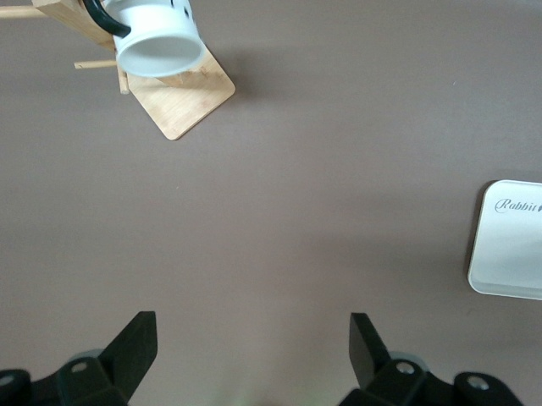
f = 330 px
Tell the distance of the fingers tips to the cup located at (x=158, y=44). Approximately 28.5 cm.
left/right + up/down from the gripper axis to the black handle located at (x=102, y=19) Left 14.0 cm, then up 21.6 cm.
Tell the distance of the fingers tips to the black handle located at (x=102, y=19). Approximately 29.4 cm.
